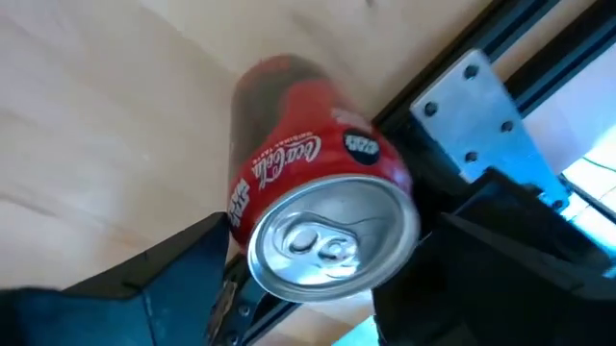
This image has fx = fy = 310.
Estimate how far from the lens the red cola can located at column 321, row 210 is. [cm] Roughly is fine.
9

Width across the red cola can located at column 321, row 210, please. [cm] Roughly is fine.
5

